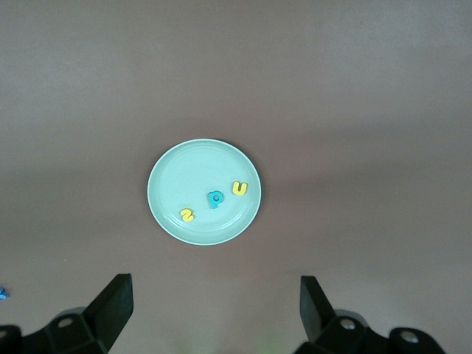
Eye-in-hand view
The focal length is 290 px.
Left of the end effector or right of it, where's the green plate at 199,169?

left

Suppose you drive the end effector forward by 20 cm. Would you still come up short of the green plate at 199,169?

yes

In the wrist camera's image, what's the vertical gap between the green plate at 199,169 and the gripper's pointing direction? (Unit: cm) Number only. Use signs: + is up.

3.4

